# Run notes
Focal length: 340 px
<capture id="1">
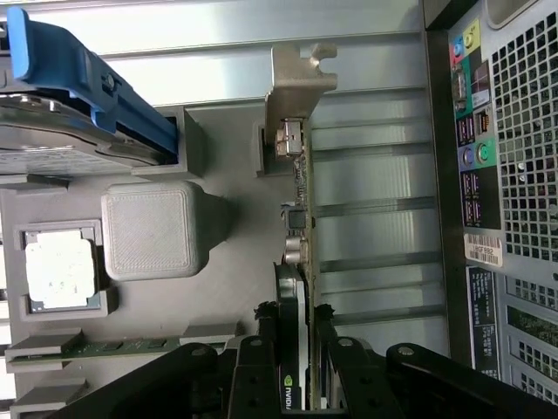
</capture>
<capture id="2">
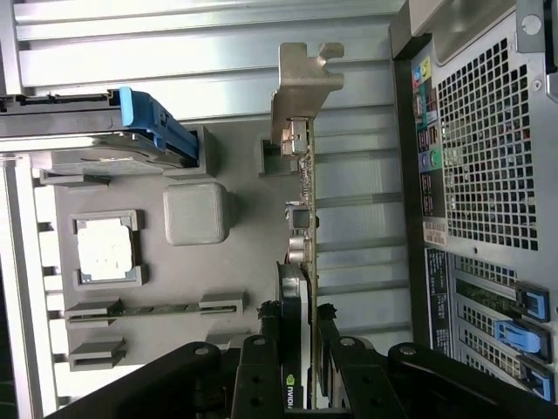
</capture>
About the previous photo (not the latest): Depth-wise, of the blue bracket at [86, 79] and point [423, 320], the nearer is the blue bracket at [86, 79].
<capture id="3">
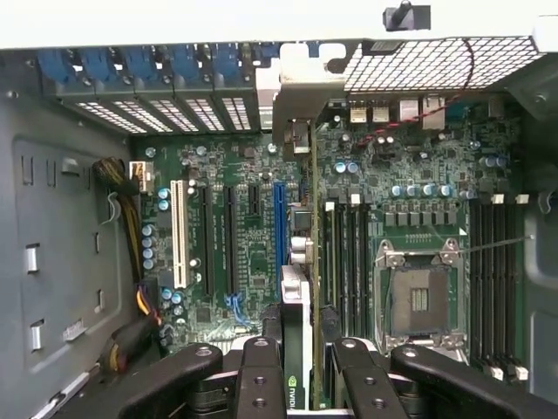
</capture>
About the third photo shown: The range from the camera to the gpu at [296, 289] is 5.5 inches.
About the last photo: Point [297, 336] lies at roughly 5.2 inches from the camera.
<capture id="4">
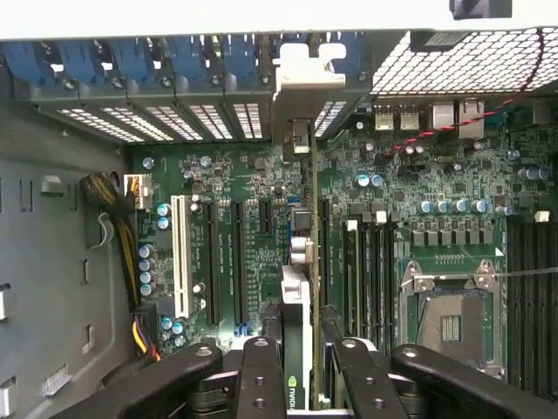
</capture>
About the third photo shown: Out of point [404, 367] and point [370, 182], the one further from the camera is point [370, 182].
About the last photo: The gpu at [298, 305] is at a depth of 5.3 inches.
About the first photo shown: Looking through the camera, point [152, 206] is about 3.9 inches away.
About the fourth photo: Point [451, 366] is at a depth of 3.6 inches.
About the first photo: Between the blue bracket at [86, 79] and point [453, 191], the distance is 8.7 inches.
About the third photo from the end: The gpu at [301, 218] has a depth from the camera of 5.9 inches.
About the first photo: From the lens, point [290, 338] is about 5.5 inches away.
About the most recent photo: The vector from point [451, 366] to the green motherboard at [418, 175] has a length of 7.3 inches.
